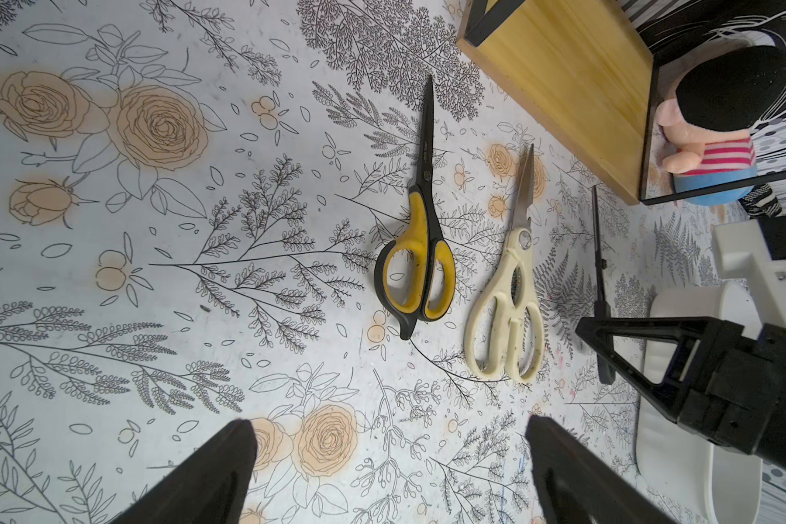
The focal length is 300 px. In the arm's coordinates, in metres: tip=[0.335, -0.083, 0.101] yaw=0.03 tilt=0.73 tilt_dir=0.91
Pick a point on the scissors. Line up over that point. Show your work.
Scissors: at (422, 239)
Where the gripper would land: (309, 365)
Error right in the picture ~ 0.070 m
Error up in the picture ~ 0.072 m
Picture right, in the arm's axes = (cos(yaw), sin(yaw)) = (cos(0.03), sin(0.03)) = (1.000, 0.030)
Picture up, in the arm's axes = (-sin(yaw), cos(yaw)) = (-0.030, 1.000)
Move = error right * picture right + error up * picture up = 0.070 * (1.000, 0.030) + 0.072 * (-0.030, 1.000) = (0.068, 0.074) m
New position = tip + move = (0.335, -0.083) + (0.068, 0.074) = (0.403, -0.009) m
Length of the move = sqrt(0.068**2 + 0.074**2) = 0.100 m
Lined up already (within 0.02 m)? 0.100 >= 0.02, so no
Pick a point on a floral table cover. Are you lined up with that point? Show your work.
Floral table cover: at (186, 168)
Where the gripper would land: (309, 365)
Error right in the picture ~ -0.064 m
Error up in the picture ~ 0.099 m
Picture right, in the arm's axes = (cos(yaw), sin(yaw)) = (cos(0.03), sin(0.03)) = (1.000, 0.030)
Picture up, in the arm's axes = (-sin(yaw), cos(yaw)) = (-0.030, 1.000)
Move = error right * picture right + error up * picture up = -0.064 * (1.000, 0.030) + 0.099 * (-0.030, 1.000) = (-0.067, 0.097) m
New position = tip + move = (0.335, -0.083) + (-0.067, 0.097) = (0.268, 0.014) m
Length of the move = sqrt((-0.067)**2 + 0.097**2) = 0.118 m
Lined up (within 0.02 m)? 0.118 >= 0.02, so no
